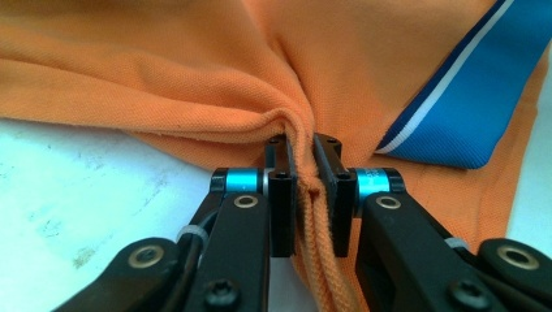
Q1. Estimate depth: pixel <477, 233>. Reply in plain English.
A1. The image puts pixel <477, 233> at a depth of 9.9 cm.

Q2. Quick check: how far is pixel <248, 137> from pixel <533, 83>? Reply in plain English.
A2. The distance from pixel <248, 137> to pixel <533, 83> is 17.1 cm.

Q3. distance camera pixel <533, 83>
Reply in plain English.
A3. The distance from the camera to pixel <533, 83> is 16.1 cm.

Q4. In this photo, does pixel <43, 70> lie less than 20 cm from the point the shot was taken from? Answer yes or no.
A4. yes

